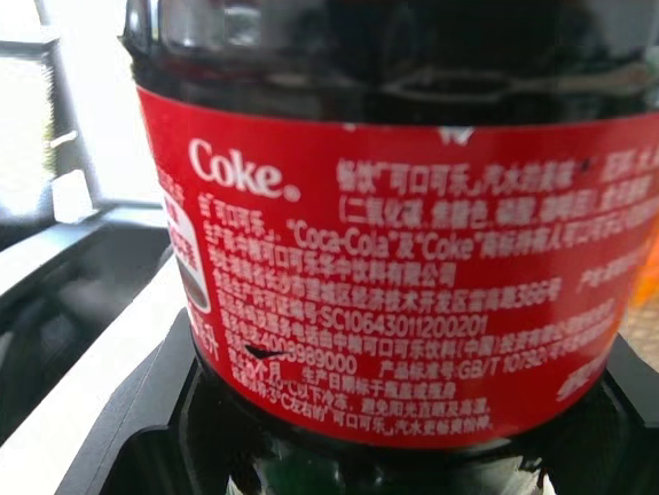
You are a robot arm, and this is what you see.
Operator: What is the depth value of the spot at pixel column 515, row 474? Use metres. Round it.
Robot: 0.06 m.
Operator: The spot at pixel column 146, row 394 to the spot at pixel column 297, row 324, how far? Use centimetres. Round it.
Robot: 3 cm.
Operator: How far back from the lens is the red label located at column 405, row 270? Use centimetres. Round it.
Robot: 5 cm.
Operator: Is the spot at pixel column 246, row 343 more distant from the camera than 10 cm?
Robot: No.
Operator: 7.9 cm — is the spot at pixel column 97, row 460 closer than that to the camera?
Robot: Yes.
